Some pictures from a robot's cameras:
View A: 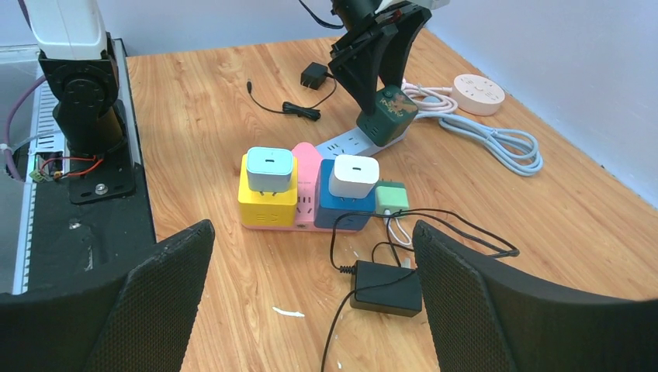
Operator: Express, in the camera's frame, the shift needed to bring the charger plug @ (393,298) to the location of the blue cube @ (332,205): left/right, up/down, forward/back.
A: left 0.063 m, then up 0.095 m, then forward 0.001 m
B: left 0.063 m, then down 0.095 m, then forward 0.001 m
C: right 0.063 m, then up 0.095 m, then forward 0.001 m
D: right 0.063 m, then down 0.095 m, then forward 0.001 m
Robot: A
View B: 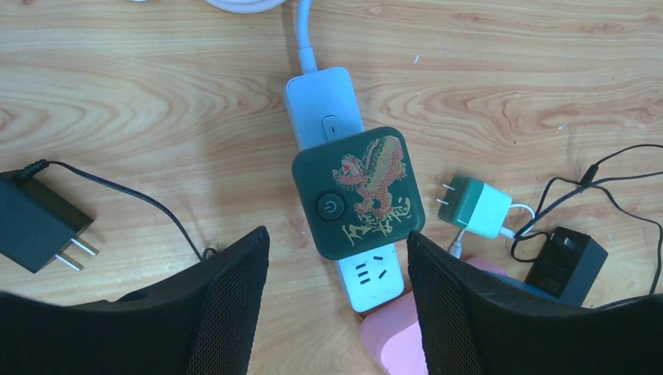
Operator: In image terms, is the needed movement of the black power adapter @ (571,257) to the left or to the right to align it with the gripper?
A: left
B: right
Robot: A
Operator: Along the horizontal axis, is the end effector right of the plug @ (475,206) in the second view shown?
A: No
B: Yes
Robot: A
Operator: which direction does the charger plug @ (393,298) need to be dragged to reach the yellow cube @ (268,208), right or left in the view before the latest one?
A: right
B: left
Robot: B
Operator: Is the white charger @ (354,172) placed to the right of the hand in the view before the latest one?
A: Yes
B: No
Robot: A
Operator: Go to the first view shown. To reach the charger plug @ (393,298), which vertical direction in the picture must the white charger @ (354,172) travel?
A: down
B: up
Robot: A
